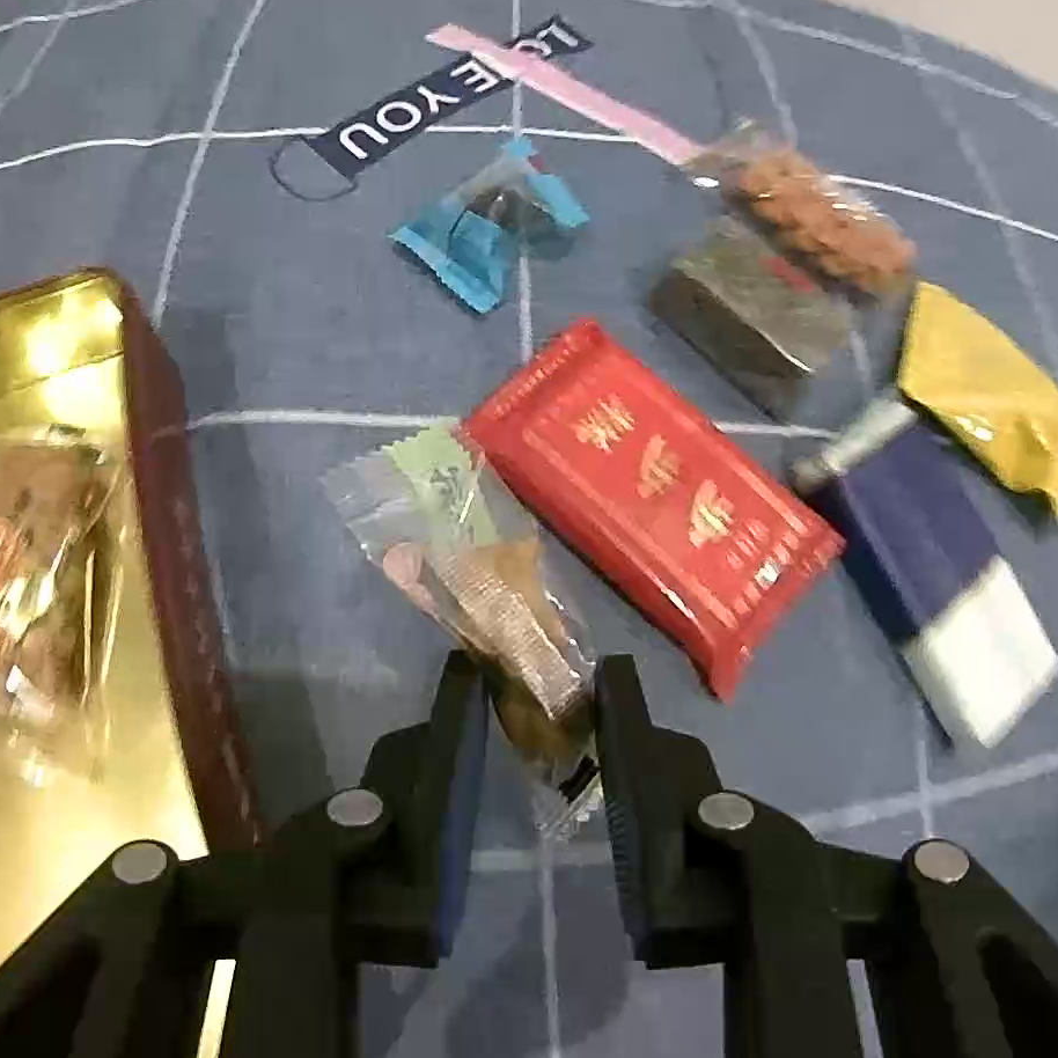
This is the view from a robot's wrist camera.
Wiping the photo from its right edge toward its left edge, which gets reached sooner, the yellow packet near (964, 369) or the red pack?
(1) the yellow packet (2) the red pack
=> 1
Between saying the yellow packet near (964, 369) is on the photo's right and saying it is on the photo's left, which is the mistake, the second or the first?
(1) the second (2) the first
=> 1
